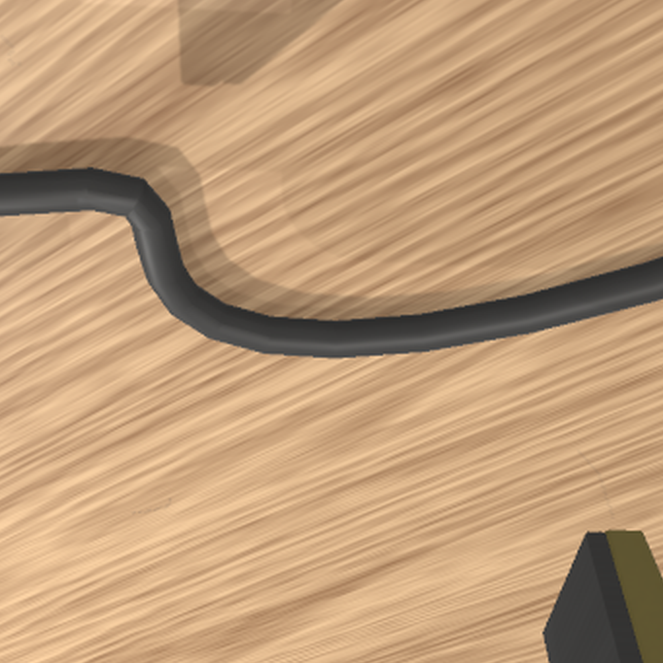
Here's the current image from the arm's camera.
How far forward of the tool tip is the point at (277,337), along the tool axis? 0.043 m.
